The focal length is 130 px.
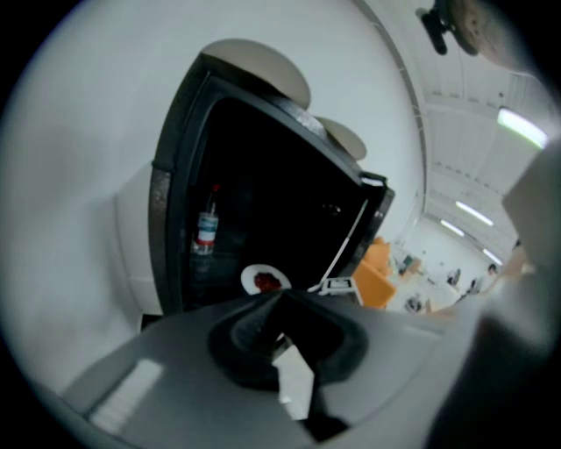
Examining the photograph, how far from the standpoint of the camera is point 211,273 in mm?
473

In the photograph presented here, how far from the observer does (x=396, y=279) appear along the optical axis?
1564mm

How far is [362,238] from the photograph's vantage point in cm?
27.4

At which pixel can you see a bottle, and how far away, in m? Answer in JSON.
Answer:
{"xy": [206, 231], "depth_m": 0.361}

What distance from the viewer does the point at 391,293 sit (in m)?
1.005

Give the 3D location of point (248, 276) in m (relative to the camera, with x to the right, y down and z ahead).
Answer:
(-0.098, 0.152, 0.365)

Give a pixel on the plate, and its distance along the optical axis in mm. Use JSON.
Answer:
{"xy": [251, 278], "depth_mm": 363}

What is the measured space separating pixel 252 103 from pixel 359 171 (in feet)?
0.742

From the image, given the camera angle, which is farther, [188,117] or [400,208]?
[400,208]

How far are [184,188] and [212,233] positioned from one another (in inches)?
12.05

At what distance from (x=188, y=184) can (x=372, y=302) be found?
66.48 inches

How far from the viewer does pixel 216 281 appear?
50.2cm

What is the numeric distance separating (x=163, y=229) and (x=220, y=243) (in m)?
0.369

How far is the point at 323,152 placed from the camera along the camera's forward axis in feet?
0.545

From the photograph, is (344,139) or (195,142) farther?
(344,139)

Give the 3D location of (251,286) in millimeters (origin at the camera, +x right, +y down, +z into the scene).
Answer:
(-85, 169, 339)

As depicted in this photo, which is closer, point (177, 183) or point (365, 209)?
point (177, 183)

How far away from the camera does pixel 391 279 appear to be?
1.541 metres

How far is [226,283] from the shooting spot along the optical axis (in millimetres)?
536
